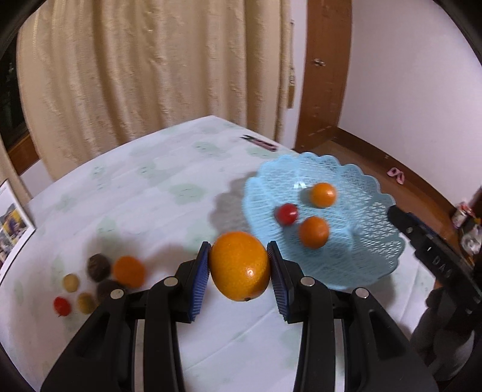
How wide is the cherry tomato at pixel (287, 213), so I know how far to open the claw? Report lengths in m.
0.031
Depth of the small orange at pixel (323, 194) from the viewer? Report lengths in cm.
24.4
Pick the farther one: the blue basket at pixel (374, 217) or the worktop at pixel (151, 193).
worktop
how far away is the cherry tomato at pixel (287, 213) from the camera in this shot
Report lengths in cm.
23.0
